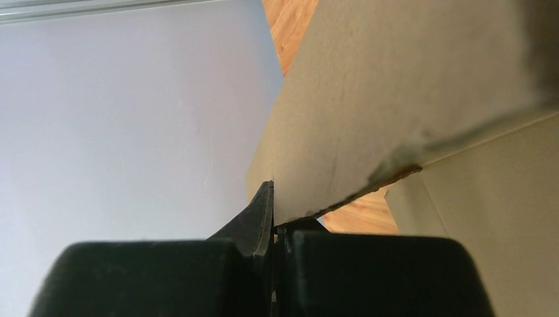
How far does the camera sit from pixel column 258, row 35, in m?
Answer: About 0.619m from the camera.
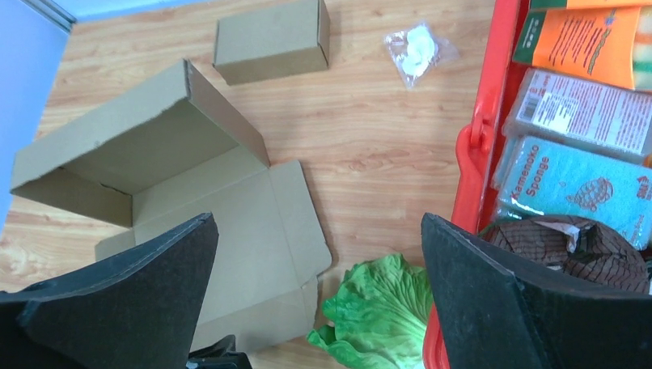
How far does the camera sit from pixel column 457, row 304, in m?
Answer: About 0.110m from the camera.
